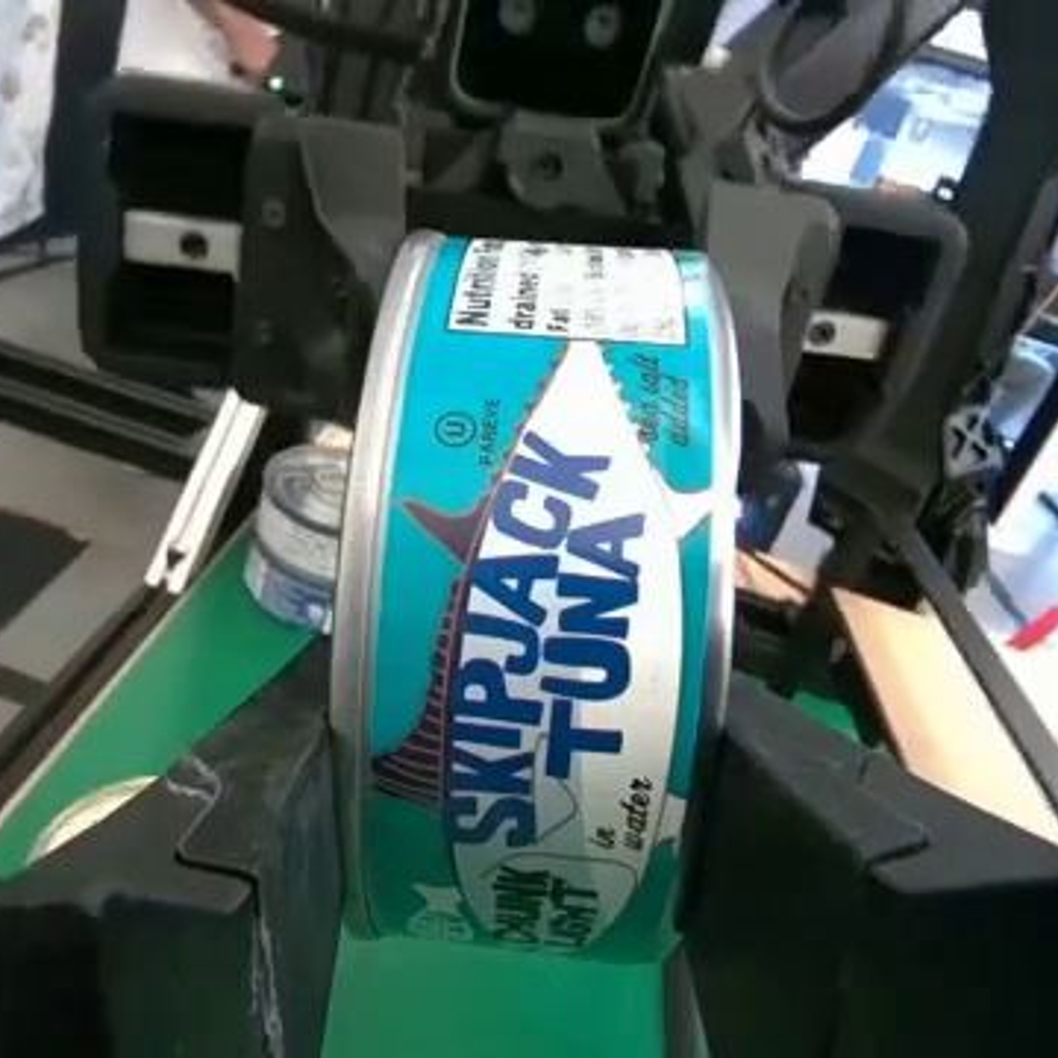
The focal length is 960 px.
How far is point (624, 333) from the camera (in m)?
0.089
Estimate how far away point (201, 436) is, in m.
0.584
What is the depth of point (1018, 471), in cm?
351.2
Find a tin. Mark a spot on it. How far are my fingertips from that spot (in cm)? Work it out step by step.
Where the fingertips would meet: pixel (514, 683), depth ≈ 10.9 cm
Tin: pixel (533, 589), depth ≈ 8.0 cm
Forward = object depth - fingertip depth = 8.0 - 10.9 = -2.9 cm
Right of the fingertips ≈ -0.1 cm
Down from the fingertips ≈ -1.3 cm
Total distance = √(forward² + right² + down²) = √((-2.9)² + (-0.1)² + (-1.3)²) = 3.2 cm
